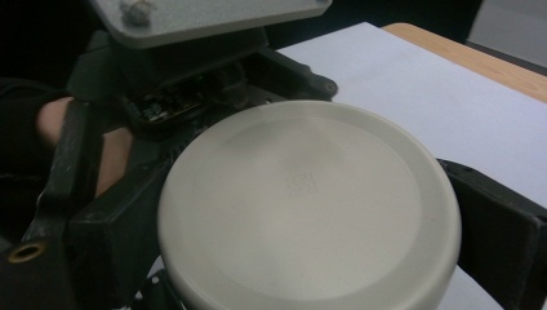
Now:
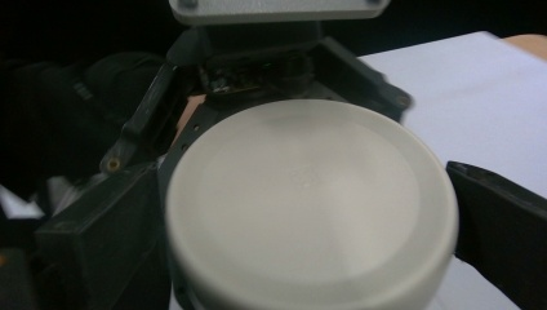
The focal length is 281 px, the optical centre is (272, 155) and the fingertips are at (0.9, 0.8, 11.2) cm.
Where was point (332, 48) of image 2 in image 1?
[262, 50]
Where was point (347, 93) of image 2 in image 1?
[280, 91]
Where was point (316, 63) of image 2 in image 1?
[246, 67]
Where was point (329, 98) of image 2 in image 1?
[270, 100]
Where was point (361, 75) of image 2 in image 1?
[291, 71]
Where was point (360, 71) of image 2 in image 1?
[289, 67]
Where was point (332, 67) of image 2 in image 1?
[259, 68]
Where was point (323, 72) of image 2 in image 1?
[251, 75]
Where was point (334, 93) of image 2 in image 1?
[271, 93]
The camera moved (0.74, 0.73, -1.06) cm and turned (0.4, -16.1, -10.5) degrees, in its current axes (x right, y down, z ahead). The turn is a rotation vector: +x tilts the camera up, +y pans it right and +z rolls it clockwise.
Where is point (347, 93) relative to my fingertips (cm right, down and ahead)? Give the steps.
Match in image 1: (280, 91)
Lens distortion: small
Without the rotation = (280, 91) rotated by (-0.4, 16.1, 10.5) degrees = (374, 100)
Parallax in x = 374 − 347 = 27 px
Pixels from centre = 374 − 272 = 102 px
Depth = (focal length × move right − pixels from centre × move ahead) ÷ parallax = (281 × 0.74 − 102 × (-1.06)) ÷ 27 = (207.94 − (-108.12)) ÷ 27 = 316.06 ÷ 27 = 11.7 cm
Right of the camera = (x − centre x) × depth ÷ focal length = (347 − 272) × 11.7 ÷ 281 = 3.1 cm
Down from the camera = (y − centre y) × depth ÷ focal length = (93 − 155) × 11.7 ÷ 281 = -2.6 cm
From the fingertips = (right, down, depth) − fingertips = (3.1, -2.6, 11.7) − (0.9, 0.8, 11.2) = (2.2, -3.4, 0.5) cm
Between the fingers? no
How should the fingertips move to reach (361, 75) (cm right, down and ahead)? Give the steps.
Match in image 1: (291, 71)
Lens distortion: small
Without the rotation = (291, 71) rotated by (-0.4, 16.1, 10.5) degrees = (390, 80)
Parallax in x = 390 − 361 = 29 px
Pixels from centre = 390 − 272 = 118 px
Depth = (focal length × move right − pixels from centre × move ahead) ÷ parallax = (281 × 0.74 − 118 × (-1.06)) ÷ 29 = (207.94 − (-125.08)) ÷ 29 = 333.02 ÷ 29 = 11.5 cm
Right of the camera = (x − centre x) × depth ÷ focal length = (361 − 272) × 11.5 ÷ 281 = 3.6 cm
Down from the camera = (y − centre y) × depth ÷ focal length = (75 − 155) × 11.5 ÷ 281 = -3.3 cm
From the fingertips = (right, down, depth) − fingertips = (3.6, -3.3, 11.5) − (0.9, 0.8, 11.2) = (2.7, -4.1, 0.3) cm
Between the fingers? no
